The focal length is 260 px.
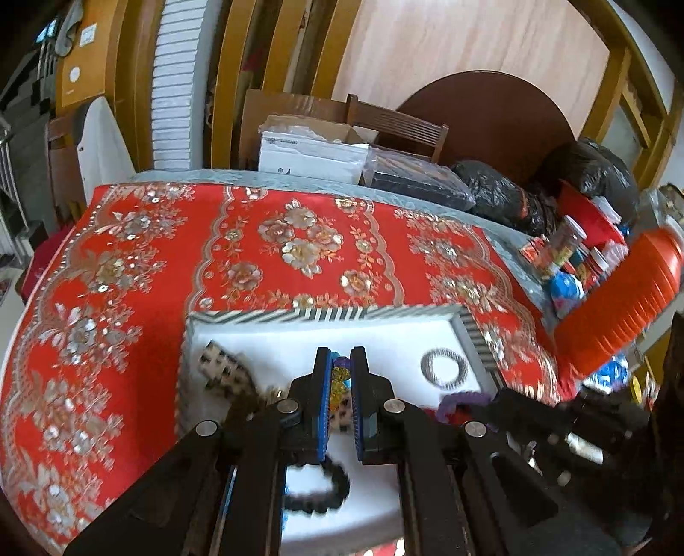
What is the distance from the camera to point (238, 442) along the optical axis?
64 millimetres

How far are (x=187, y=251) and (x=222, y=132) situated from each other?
0.762m

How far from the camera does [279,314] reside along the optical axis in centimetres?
24.8

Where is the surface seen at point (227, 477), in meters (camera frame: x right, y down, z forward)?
(-0.034, 0.057, 0.058)

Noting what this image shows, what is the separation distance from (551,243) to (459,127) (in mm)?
708

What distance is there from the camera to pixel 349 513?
0.535 ft

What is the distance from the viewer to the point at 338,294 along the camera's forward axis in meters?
0.333

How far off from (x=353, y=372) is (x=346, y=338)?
18.3 centimetres

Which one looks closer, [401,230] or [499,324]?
[499,324]

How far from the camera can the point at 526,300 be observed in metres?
0.431

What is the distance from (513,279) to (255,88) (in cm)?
104.6

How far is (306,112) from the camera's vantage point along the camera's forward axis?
2.444ft

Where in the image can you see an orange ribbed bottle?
[620,308]

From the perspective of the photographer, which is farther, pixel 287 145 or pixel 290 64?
pixel 290 64

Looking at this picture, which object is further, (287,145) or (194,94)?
(194,94)

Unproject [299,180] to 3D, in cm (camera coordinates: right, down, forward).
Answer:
(-8.7, -21.9, 50.1)

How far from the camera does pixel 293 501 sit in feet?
0.508

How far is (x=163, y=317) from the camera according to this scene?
0.242m
